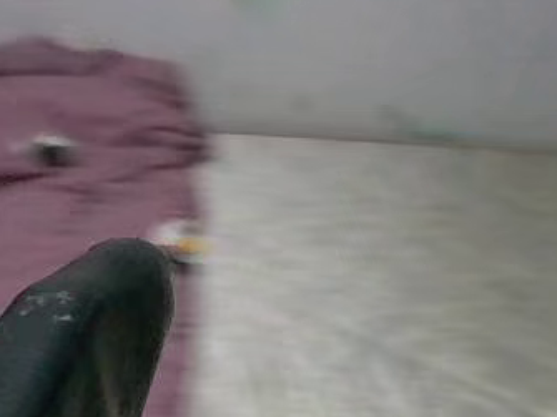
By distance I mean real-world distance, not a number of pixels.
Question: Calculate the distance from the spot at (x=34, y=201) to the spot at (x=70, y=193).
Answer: 4.6 cm

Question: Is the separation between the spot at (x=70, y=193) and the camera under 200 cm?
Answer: yes

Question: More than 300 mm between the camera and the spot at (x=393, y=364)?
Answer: yes

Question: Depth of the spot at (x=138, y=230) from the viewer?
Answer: 87.5 cm

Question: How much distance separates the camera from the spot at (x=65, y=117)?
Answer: 105.2 cm

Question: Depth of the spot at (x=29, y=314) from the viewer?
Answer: 7.5 cm

